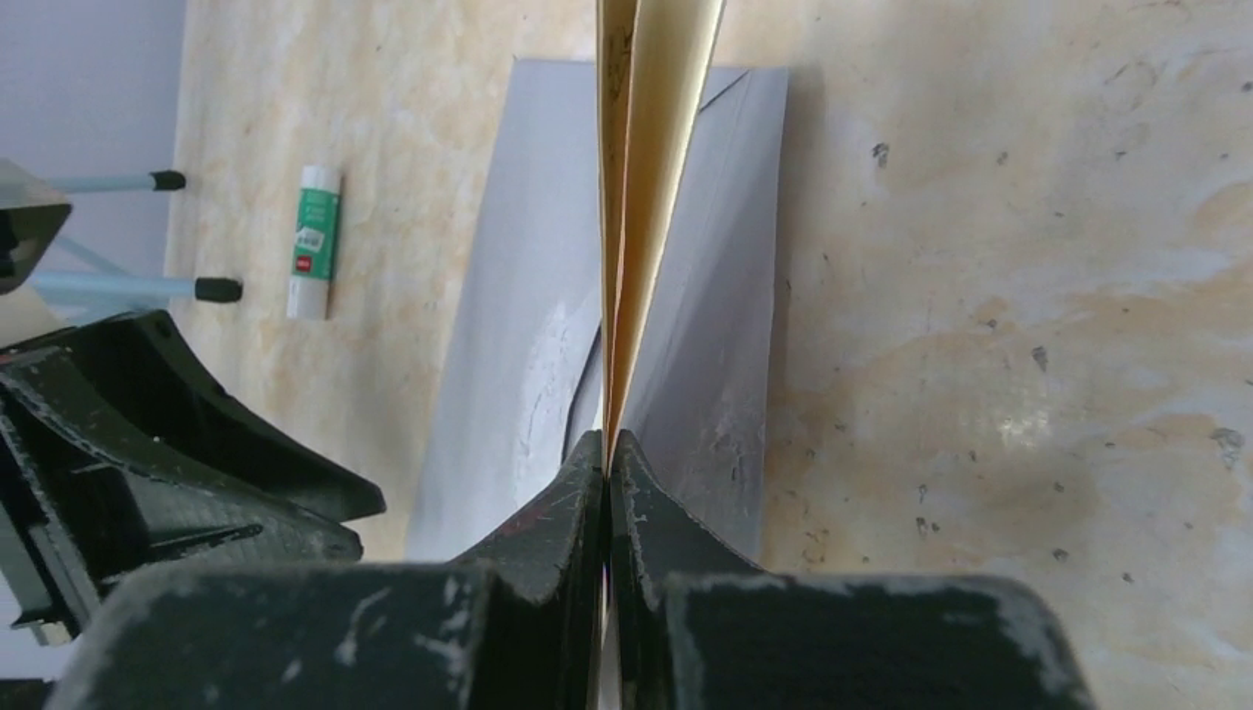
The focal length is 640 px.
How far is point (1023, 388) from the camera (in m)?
0.124
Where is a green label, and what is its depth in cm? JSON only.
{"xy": [319, 203], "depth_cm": 34.0}
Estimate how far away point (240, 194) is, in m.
0.481
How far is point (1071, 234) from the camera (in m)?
0.120
